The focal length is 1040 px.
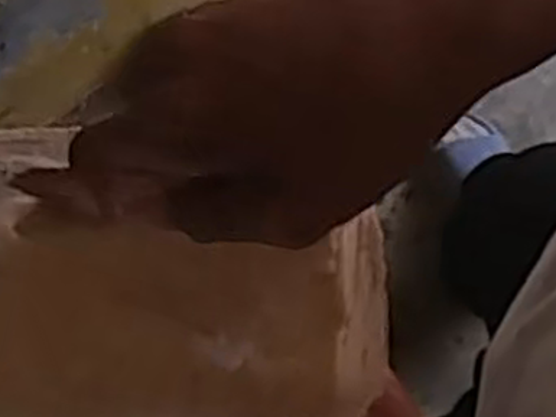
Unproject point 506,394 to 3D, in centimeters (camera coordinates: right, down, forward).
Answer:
(11.2, 9.1, 52.5)

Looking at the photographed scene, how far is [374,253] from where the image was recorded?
388 mm

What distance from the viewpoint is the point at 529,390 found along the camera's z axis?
1.611 feet

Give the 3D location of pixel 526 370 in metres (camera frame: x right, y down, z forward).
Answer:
(0.117, 0.076, 0.505)

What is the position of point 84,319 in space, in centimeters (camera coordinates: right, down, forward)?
(-7.9, 4.6, 42.5)

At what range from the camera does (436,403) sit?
138.1 centimetres

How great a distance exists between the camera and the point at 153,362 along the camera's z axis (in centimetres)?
42.6

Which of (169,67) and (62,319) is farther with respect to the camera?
(62,319)

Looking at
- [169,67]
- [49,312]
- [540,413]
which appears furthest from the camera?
[540,413]

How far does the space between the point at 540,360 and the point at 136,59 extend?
0.871 feet

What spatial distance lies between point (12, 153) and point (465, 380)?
1077mm

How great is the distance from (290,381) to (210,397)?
3.2cm

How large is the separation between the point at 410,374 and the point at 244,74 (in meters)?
1.117

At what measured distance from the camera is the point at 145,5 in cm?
137.2

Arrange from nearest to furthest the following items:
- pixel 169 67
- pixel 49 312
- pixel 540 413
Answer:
pixel 169 67 → pixel 49 312 → pixel 540 413

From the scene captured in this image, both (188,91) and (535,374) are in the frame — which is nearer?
(188,91)

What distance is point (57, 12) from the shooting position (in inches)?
49.85

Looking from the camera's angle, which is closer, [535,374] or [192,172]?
[192,172]

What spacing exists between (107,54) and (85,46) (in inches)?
1.40

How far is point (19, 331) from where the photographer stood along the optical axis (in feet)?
1.367

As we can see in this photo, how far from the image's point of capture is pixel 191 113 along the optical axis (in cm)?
31.8

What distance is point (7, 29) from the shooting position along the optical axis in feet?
4.046

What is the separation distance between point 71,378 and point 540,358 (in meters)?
0.216
